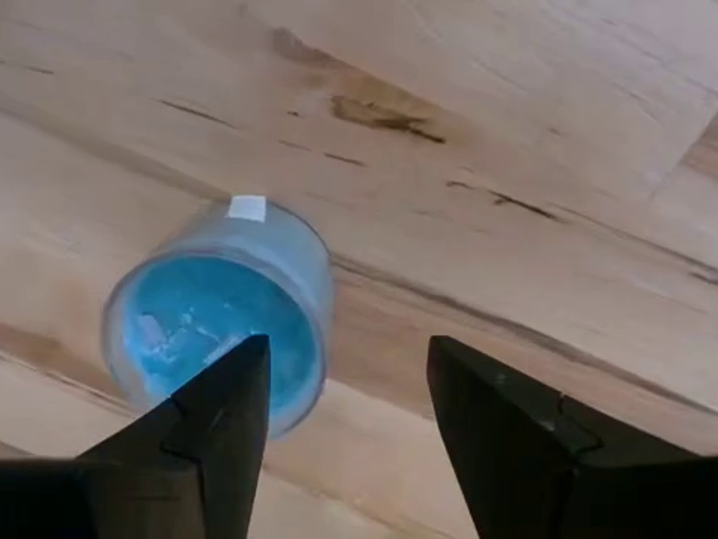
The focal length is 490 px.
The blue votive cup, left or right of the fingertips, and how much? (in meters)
left: 0.033m
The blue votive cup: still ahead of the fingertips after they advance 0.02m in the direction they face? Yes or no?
no
